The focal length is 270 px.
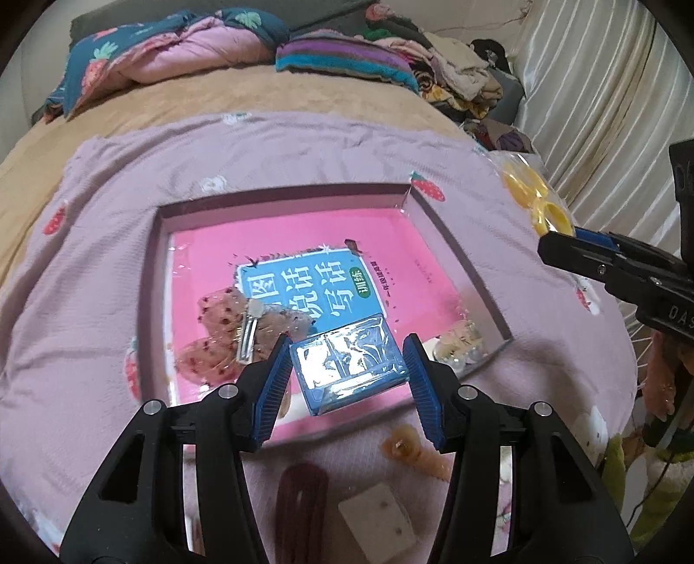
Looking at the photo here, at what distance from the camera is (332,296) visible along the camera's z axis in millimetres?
240

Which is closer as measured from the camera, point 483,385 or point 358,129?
point 483,385

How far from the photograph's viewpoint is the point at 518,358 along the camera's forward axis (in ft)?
0.790

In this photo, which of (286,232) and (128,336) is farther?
(286,232)

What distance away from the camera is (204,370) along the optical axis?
0.163 metres

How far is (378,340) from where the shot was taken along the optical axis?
10.4 cm

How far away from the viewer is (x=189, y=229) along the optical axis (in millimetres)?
248

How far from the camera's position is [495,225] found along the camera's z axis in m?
0.371

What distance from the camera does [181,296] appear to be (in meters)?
0.207

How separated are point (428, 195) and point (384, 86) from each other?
78.5 centimetres

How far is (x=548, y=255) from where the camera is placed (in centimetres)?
11.4

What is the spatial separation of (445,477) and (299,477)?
115 mm

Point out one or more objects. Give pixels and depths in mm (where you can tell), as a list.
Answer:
- shallow box tray (451, 242): 284 mm
- white card (377, 518)
- small blue box (349, 362): 98 mm
- dark red hair tie (299, 503)
- peach scrunchie (412, 449): 158 mm
- pink bow hair clip (229, 334): 172 mm

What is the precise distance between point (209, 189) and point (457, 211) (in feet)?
1.130

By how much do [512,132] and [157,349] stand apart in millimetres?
1819

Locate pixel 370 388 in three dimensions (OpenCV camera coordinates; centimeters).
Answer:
(0.9, 4.1, 9.3)

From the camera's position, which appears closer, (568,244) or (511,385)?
(568,244)

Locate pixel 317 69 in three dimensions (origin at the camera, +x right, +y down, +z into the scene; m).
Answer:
(-0.111, -0.782, 0.781)
